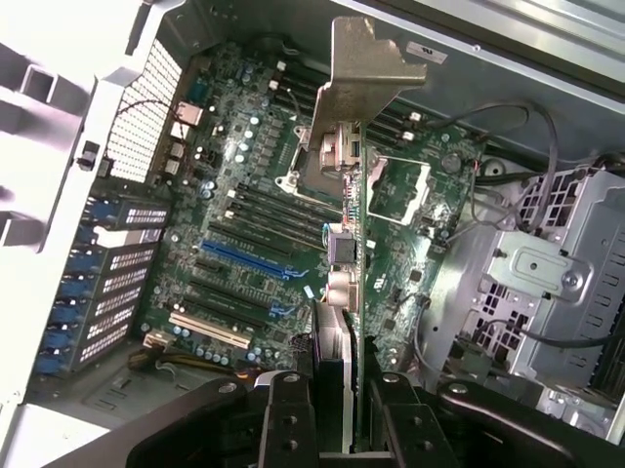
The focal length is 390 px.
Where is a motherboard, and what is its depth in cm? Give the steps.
Location: (241, 267)
Opposite edges: (156, 180), (437, 274)
Size in pixels = √((437 − 156)² + (274 − 180)²) = 296 px
True size ≈ 30.5 cm
Distance from the camera = focal length × true size ÷ size in pixels = 390 × 30.5 ÷ 296 = 40.2 cm
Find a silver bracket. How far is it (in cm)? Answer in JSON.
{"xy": [372, 73], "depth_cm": 9.8}
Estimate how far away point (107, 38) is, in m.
0.409
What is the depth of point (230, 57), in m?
0.394
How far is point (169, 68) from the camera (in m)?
0.332
